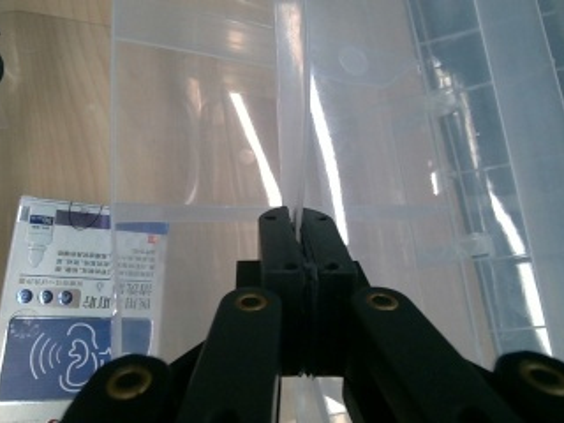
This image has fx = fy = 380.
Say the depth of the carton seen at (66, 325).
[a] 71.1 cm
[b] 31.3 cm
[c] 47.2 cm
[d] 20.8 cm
[d] 20.8 cm
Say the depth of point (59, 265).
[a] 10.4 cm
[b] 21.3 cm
[b] 21.3 cm
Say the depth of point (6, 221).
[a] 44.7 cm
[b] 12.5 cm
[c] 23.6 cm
[c] 23.6 cm
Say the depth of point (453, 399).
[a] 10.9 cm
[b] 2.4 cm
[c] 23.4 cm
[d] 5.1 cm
[d] 5.1 cm
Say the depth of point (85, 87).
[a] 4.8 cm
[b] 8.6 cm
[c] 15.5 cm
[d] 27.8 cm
[d] 27.8 cm
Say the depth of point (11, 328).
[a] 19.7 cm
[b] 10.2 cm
[a] 19.7 cm
